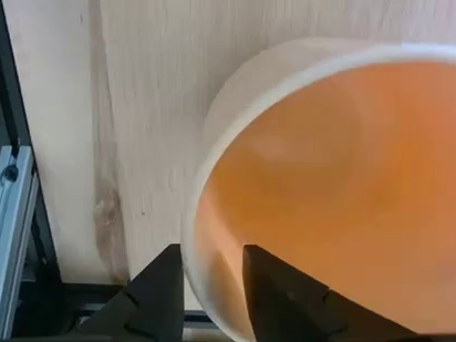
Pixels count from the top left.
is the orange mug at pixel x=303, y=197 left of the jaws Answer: no
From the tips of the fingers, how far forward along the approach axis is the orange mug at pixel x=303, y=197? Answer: ~2.8 inches
